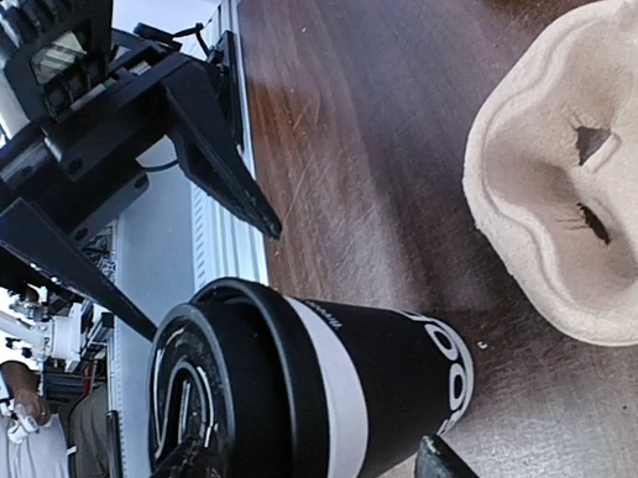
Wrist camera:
Determine whether the point at (523, 255) is positioned farther from the camera than the point at (203, 452). (Y/N)
=> Y
Measure how far the point at (324, 463) and the point at (203, 452) are from each other. (in centimetres)
=> 3.1
I'm trying to tell which is farther from the camera, the point at (622, 90) or the point at (383, 88).
=> point at (383, 88)
How far apart are the point at (523, 255) and the point at (266, 137) in real space, point to point? (in centimetres)
=> 28.5
If I drew a straight line from the point at (383, 88) to the point at (622, 90), how long would it be? (in centimetres)
=> 15.6
Depth of the point at (512, 38) from the viewer? (in centimetres)
=> 18.8
